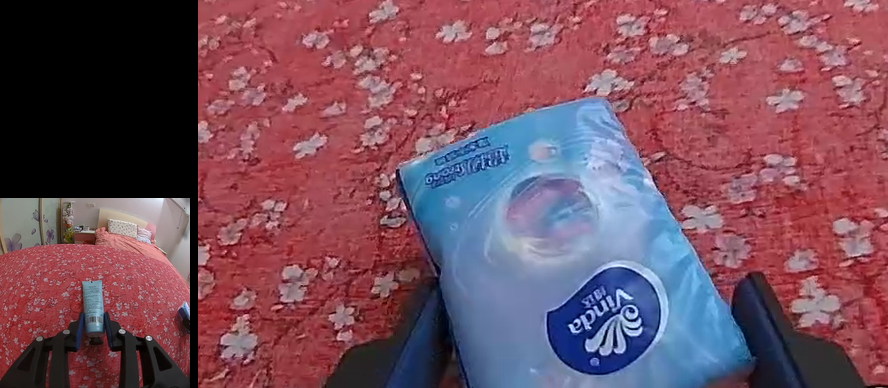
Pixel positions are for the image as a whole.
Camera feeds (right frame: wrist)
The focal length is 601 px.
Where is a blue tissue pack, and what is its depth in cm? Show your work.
Location: (568, 272)
Endpoints: (449, 327), (684, 237)
Size in pixels = sqrt((684 - 449)^2 + (327 - 237)^2) = 252 px
Real size: about 4.7 cm
Distance = focal length * real size / size in pixels = 601 * 4.7 / 252 = 11.2 cm
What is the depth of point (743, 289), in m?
0.107
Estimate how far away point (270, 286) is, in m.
0.138
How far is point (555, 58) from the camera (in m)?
0.187
